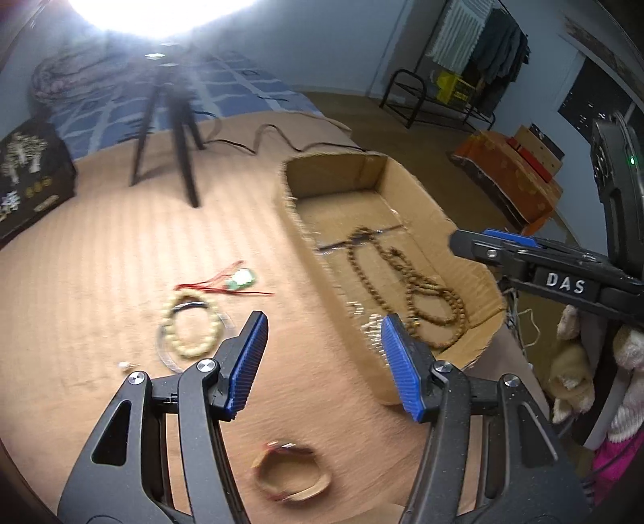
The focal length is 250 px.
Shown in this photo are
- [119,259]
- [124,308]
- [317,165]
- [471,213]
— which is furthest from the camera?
[471,213]

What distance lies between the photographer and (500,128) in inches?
79.14

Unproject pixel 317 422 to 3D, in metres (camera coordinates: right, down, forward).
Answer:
(-0.004, 0.139, 0.172)

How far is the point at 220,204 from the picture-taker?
282 millimetres

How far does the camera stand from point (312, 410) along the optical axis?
0.18m

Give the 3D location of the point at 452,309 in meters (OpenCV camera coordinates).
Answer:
(0.153, 0.065, 0.260)

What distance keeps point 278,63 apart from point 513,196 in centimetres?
165.8

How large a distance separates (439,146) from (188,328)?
1.79 meters

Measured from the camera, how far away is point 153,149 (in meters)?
0.31

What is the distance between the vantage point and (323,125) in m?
0.47

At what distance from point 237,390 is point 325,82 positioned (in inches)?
76.51

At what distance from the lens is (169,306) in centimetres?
19.4

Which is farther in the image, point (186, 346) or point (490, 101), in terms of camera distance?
point (490, 101)

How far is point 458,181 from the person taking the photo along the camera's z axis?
1.22 metres

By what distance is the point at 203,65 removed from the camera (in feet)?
2.25

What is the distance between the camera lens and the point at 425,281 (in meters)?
0.27

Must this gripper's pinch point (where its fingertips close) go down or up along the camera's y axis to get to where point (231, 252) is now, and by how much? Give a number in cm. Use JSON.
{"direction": "up", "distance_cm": 3.7}

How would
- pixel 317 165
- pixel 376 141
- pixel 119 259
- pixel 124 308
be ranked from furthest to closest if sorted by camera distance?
1. pixel 376 141
2. pixel 317 165
3. pixel 119 259
4. pixel 124 308

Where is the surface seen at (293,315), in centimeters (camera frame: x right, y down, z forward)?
(-2.7, 5.6, 22.4)

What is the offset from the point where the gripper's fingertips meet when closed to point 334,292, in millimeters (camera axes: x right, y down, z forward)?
(9, -7, 51)

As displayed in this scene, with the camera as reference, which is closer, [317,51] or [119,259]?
[119,259]

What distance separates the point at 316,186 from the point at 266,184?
0.07m

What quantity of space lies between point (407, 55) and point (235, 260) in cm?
222.6

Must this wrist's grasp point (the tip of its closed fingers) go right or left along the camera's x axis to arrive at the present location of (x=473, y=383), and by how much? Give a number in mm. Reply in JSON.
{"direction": "right", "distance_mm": 52}

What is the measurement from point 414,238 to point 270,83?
2.164 ft

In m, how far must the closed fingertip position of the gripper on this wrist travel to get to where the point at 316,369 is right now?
0.10

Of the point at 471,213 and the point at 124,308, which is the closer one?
the point at 124,308
